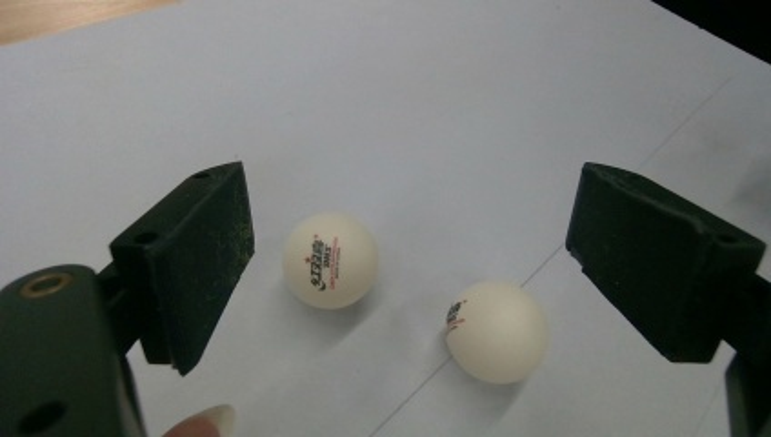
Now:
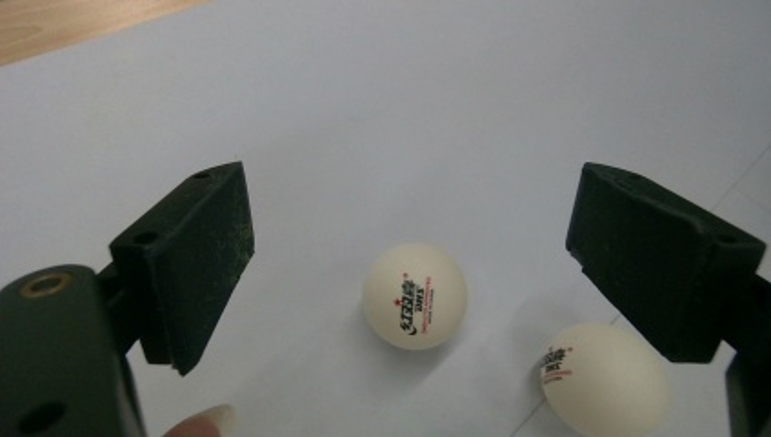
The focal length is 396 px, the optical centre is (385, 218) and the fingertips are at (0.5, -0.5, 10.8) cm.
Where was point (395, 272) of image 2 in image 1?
[308, 234]
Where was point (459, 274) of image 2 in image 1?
[370, 239]
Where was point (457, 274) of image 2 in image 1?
[368, 239]
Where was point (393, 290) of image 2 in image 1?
[305, 249]
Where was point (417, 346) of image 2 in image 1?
[330, 305]
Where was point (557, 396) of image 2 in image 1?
[454, 343]
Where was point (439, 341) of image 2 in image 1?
[351, 300]
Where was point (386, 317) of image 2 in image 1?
[299, 275]
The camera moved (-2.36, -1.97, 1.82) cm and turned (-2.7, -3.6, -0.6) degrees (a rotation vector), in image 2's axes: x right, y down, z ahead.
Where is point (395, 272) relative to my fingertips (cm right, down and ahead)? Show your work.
Match in image 1: (308, 234)
Lens distortion: small
Corrected for the turn = (308, 234) rotated by (2.7, 3.6, 0.6) degrees = (334, 215)
Parallax in x = 334 − 395 = -61 px
Pixels from centre = 334 − 385 = -51 px
Depth = (focal length × move right − pixels from centre × move ahead) ÷ parallax = (396 × (-2.36) − (-51) × 1.82) ÷ (-61) = (-934.56 − (-92.82)) ÷ (-61) = -841.74 ÷ (-61) = 13.8 cm
Right of the camera = (x − centre x) × depth ÷ focal length = (395 − 385) × 13.8 ÷ 396 = 0.3 cm
Down from the camera = (y − centre y) × depth ÷ focal length = (272 − 218) × 13.8 ÷ 396 = 1.9 cm
From the fingertips = (right, down, depth) − fingertips = (0.3, 1.9, 13.8) − (0.5, -0.5, 10.8) = (-0.2, 2.4, 3.0) cm
Is that point where the fingertips would close? no
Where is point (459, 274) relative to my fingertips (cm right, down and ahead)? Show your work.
Match in image 1: (370, 239)
Lens distortion: small
Corrected for the turn = (370, 239) rotated by (2.7, 3.6, 0.6) degrees = (395, 220)
Parallax in x = 395 − 459 = -64 px
Pixels from centre = 395 − 385 = 10 px
Depth = (focal length × move right − pixels from centre × move ahead) ÷ parallax = (396 × (-2.36) − 10 × 1.82) ÷ (-64) = (-934.56 − 18.2) ÷ (-64) = -952.76 ÷ (-64) = 14.9 cm
Right of the camera = (x − centre x) × depth ÷ focal length = (459 − 385) × 14.9 ÷ 396 = 2.8 cm
Down from the camera = (y − centre y) × depth ÷ focal length = (274 − 218) × 14.9 ÷ 396 = 2.1 cm
From the fingertips = (right, down, depth) − fingertips = (2.8, 2.1, 14.9) − (0.5, -0.5, 10.8) = (2.3, 2.6, 4.1) cm
Is that point where the fingertips would close? no
